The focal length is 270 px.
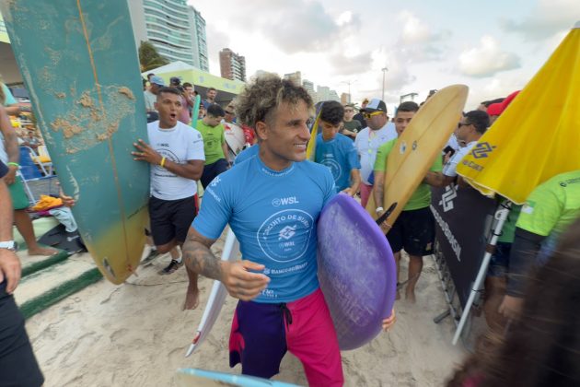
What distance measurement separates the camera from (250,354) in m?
1.44

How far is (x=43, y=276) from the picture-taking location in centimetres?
311

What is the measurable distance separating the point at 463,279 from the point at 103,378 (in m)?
3.12

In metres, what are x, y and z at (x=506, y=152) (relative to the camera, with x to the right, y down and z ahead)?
(1.49, -0.28, 1.83)

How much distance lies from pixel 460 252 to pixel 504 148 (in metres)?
1.08

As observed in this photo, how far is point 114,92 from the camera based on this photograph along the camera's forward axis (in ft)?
8.04

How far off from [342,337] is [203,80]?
2106 cm

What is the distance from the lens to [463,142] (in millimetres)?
4098

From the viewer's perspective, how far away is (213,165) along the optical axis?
182 inches

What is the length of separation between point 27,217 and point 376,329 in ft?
13.5

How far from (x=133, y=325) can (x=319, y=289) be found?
2.17m

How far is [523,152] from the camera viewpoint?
1779 millimetres

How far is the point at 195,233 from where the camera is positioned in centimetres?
127

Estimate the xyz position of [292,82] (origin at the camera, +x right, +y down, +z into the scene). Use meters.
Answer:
(0.01, -0.62, 1.48)

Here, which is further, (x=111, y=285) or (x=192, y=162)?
(x=111, y=285)

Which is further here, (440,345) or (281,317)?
(440,345)

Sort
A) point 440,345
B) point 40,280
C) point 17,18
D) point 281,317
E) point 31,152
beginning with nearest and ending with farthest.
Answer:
point 281,317 < point 17,18 < point 440,345 < point 40,280 < point 31,152

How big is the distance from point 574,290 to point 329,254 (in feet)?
3.47

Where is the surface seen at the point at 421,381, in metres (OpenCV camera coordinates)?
(1.02, 1.45, 2.06)

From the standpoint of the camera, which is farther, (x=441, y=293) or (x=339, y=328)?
(x=441, y=293)

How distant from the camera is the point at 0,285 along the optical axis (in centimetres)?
127

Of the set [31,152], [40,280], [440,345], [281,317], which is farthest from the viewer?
[31,152]

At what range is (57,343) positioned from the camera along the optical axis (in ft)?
7.91
